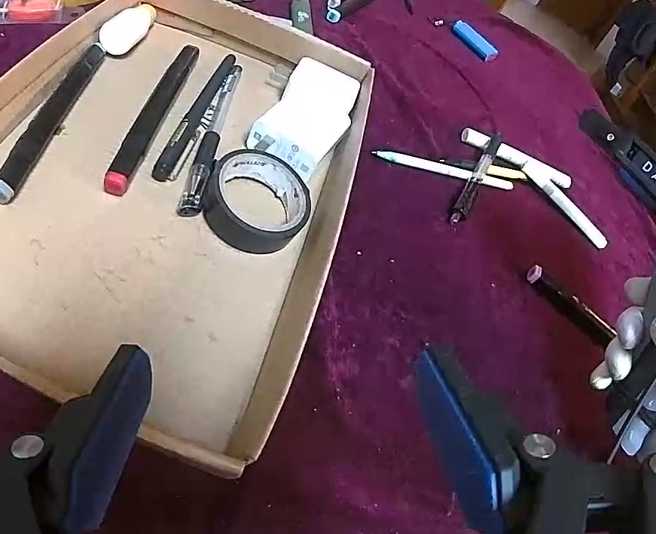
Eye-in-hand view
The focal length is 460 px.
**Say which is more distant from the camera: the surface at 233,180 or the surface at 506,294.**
the surface at 506,294

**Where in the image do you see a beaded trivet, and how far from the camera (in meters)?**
I don't see a beaded trivet.

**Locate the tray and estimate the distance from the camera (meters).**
286,354, 0.20 m

